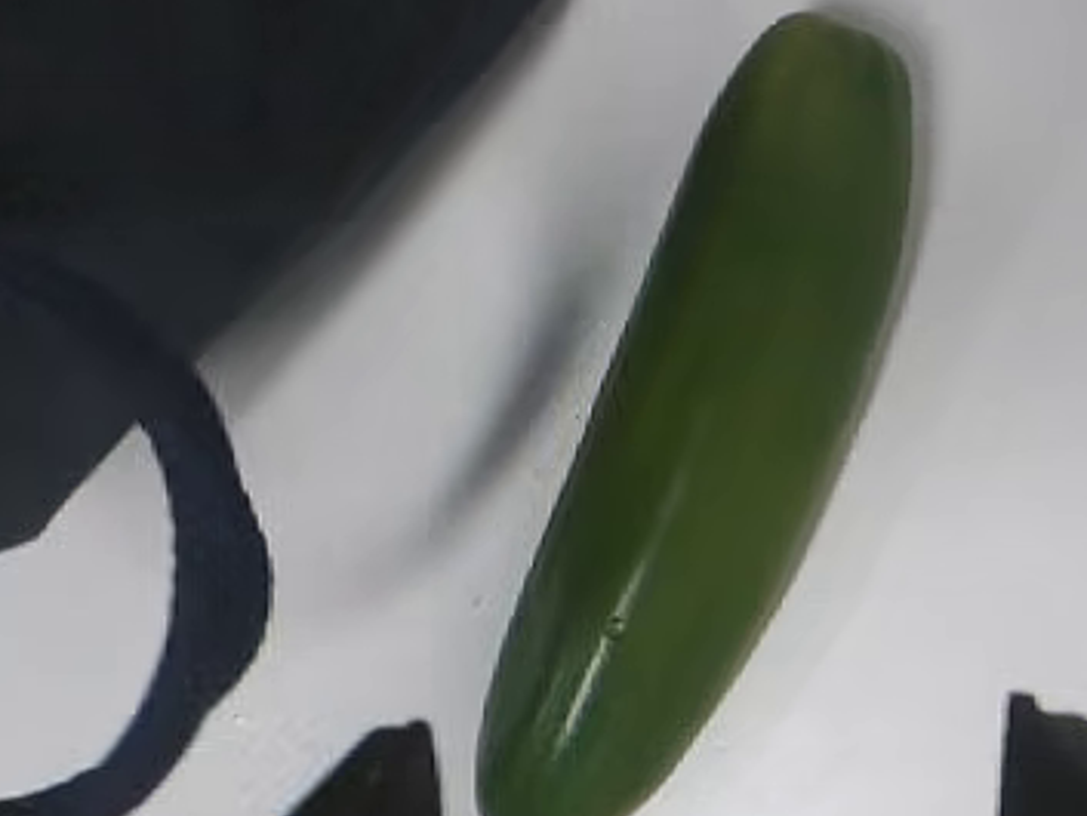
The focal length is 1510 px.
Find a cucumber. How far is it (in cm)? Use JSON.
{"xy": [722, 420], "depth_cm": 27.1}
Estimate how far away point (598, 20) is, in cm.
32.0
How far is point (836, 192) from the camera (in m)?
0.28
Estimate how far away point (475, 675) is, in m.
0.33
